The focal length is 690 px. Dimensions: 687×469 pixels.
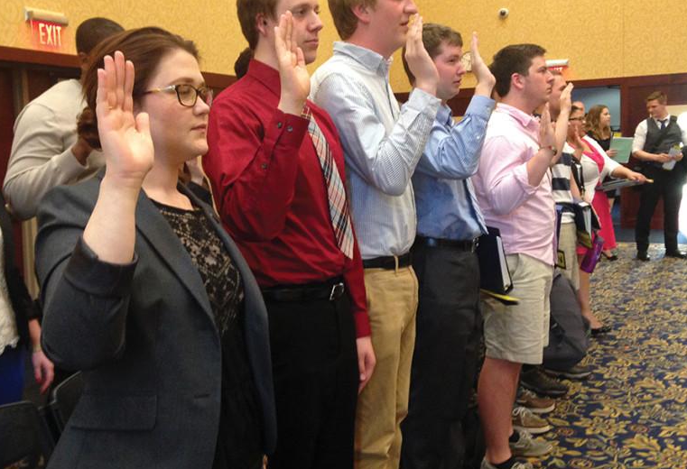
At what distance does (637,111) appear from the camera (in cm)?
938

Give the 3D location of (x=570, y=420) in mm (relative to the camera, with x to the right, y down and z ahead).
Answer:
(1100, 901, 3393)

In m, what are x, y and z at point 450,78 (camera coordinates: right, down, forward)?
(0.39, -0.57, 2.52)

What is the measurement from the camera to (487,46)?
32.4ft

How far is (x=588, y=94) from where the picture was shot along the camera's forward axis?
1236cm

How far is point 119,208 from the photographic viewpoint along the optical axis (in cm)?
98

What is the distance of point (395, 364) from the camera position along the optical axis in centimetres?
200

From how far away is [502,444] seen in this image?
2.73m

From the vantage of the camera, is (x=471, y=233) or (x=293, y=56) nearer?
(x=293, y=56)

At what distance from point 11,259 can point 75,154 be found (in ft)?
1.39

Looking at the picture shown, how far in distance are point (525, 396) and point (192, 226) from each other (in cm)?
276

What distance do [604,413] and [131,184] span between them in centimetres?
309

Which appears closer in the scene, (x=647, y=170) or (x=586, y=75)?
(x=647, y=170)

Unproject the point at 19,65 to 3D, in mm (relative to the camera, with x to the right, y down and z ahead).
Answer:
(-2183, -1140, 4556)

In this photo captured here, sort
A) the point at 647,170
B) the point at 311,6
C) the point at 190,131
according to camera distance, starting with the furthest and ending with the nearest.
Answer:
1. the point at 647,170
2. the point at 311,6
3. the point at 190,131

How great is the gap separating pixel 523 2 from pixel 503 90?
7384 millimetres

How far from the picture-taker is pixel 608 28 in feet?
30.8

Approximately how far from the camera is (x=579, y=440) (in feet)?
10.4

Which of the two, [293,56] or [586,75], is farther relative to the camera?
[586,75]

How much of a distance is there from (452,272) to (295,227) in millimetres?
761

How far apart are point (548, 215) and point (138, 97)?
196 centimetres

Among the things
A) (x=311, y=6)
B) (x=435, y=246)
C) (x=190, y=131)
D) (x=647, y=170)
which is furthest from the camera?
(x=647, y=170)

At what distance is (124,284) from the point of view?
97cm
